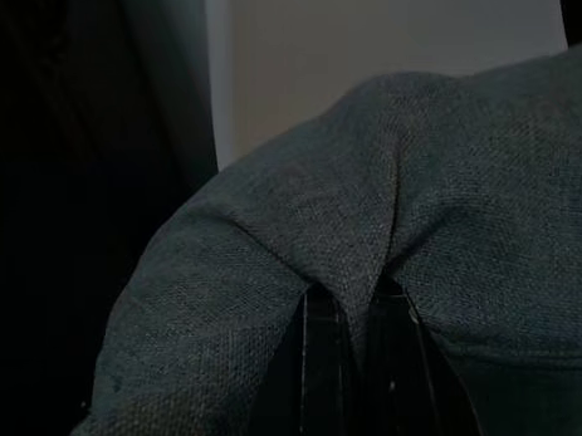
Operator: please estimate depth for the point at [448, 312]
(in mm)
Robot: Depth: 102 millimetres.
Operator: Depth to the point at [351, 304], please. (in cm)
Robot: Depth: 9.7 centimetres.
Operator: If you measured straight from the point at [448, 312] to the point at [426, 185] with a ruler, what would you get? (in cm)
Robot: Close to 2.7 centimetres.
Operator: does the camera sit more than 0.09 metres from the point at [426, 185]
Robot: yes
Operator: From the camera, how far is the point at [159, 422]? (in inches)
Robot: That's 3.4 inches.
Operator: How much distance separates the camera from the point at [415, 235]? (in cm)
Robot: Close to 10.4 centimetres.
